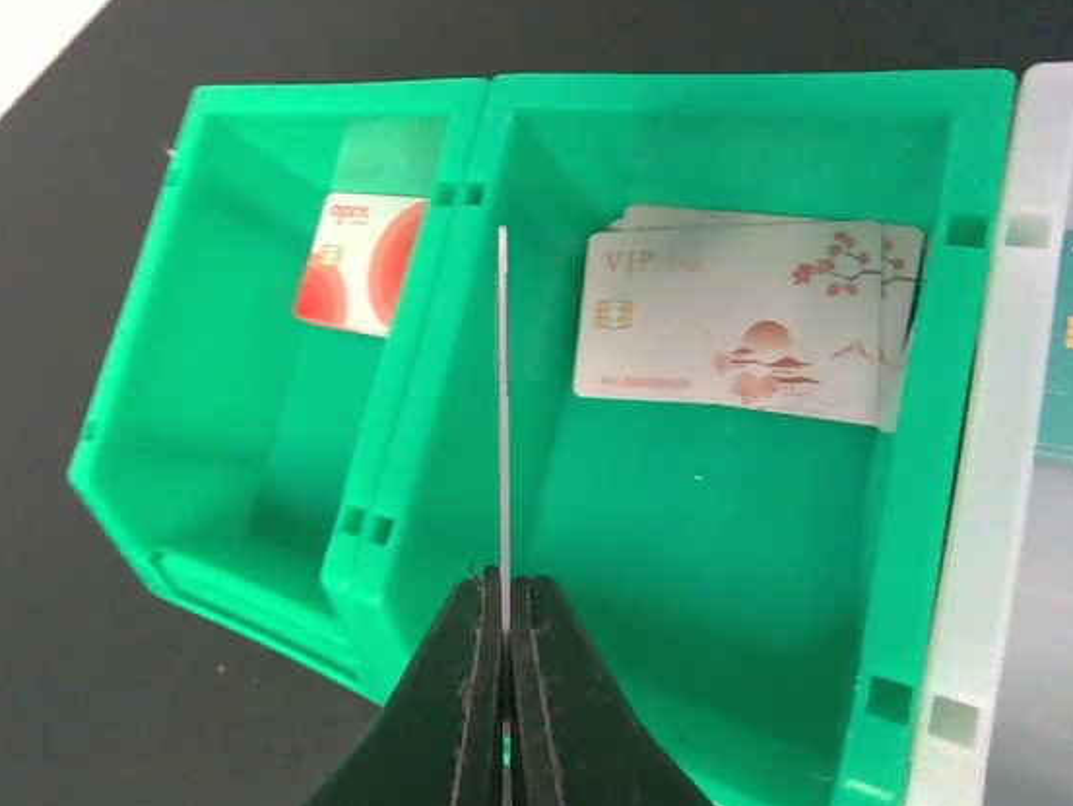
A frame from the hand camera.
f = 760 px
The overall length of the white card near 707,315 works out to 85 millimetres.
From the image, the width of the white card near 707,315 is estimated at 52 millimetres.
